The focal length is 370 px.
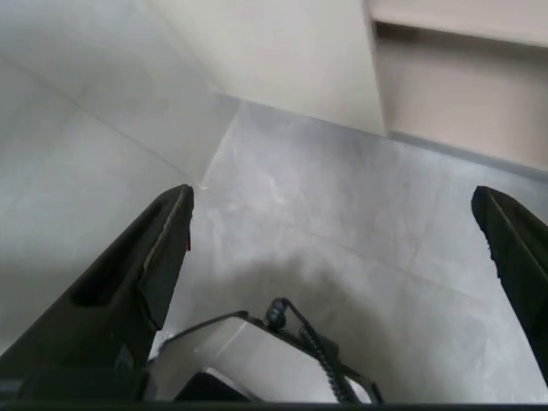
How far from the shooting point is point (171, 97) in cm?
79.1

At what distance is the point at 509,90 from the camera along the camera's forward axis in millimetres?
620

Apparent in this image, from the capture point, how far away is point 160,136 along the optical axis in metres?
0.801

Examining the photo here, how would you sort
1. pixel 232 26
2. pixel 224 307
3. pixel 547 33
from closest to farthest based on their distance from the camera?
pixel 547 33
pixel 232 26
pixel 224 307

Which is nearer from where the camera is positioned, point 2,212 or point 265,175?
point 2,212

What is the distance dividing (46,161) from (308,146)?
50.6 centimetres

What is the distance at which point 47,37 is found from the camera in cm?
56.9

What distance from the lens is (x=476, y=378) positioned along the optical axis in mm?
628

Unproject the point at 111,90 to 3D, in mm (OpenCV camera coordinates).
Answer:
(-284, -202, 680)

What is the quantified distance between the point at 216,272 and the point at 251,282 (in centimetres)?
9.3

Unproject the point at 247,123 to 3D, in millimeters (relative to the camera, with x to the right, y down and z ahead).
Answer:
(-66, -205, 942)

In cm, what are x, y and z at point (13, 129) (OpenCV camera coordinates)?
(-38.0, -11.1, 57.9)

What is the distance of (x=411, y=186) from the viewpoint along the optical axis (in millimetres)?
751

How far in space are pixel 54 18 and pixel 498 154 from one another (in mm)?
711

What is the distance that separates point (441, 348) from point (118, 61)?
0.768 meters

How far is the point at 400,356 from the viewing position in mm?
684

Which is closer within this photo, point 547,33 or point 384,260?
point 547,33

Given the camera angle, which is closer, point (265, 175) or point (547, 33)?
point (547, 33)

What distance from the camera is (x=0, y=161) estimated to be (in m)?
0.580

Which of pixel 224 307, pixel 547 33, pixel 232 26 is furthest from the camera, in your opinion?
pixel 224 307

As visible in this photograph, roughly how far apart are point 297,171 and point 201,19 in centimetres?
38.0

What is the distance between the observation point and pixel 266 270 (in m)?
0.830

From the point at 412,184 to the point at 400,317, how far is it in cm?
26.8
